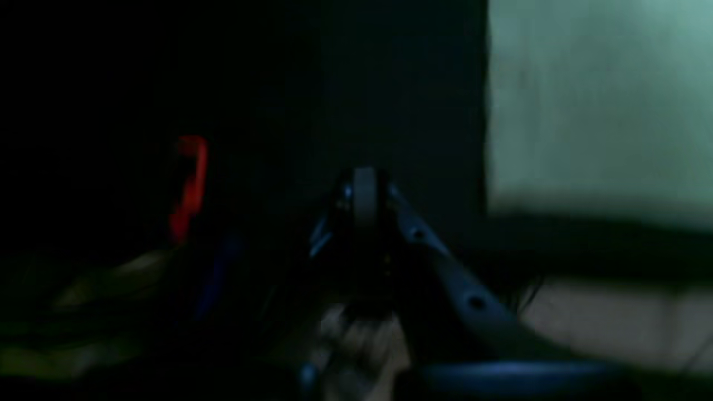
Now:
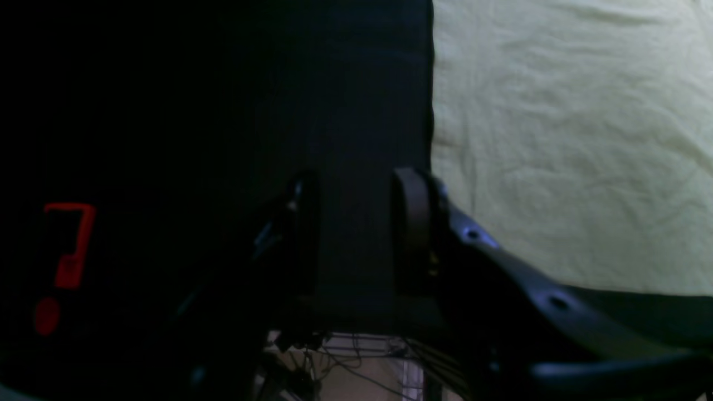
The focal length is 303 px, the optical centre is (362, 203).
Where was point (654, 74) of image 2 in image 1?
out of view
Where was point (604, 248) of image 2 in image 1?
[685, 170]
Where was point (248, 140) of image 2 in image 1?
[319, 90]
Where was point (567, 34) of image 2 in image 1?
out of view
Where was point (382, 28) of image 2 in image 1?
out of view
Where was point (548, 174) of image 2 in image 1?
[616, 98]
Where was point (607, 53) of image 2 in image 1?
out of view
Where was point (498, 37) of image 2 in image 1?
out of view
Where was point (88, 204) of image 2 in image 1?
[202, 147]
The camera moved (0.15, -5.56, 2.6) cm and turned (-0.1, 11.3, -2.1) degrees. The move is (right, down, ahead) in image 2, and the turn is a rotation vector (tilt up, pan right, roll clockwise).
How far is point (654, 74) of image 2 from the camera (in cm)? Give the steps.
In image 1: out of view, so can't triangulate
Estimated depth: about 33.0 cm
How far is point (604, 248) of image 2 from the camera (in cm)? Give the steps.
In image 1: (685, 170)
Lens distortion: too large to triangulate
Estimated depth: about 25.1 cm
